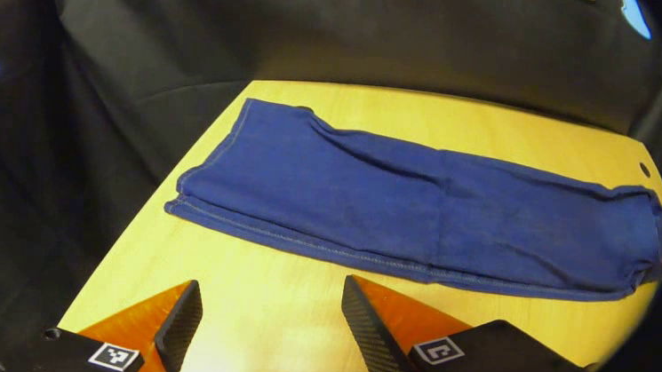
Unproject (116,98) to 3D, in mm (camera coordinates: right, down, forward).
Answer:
(-480, -230, 484)

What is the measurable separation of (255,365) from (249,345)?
20 mm

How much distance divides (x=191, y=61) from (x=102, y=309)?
0.526 m

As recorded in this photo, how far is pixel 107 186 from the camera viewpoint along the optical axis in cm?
52.4

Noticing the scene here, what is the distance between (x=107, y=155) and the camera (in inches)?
20.00

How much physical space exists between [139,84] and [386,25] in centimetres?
53.3

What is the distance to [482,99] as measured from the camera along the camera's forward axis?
0.453 m

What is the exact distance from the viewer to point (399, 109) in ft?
1.389

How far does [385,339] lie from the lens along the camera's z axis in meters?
0.086

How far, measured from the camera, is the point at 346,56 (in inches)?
17.30

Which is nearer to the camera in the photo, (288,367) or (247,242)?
(288,367)

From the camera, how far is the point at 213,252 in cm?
25.2

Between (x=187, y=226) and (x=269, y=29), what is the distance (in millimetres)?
389

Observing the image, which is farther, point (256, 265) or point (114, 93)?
point (114, 93)

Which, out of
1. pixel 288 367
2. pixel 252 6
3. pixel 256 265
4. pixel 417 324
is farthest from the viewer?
pixel 252 6

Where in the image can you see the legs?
(410, 208)

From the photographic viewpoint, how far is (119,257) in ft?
0.774

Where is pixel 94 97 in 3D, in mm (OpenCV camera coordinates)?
(-523, -228, 446)
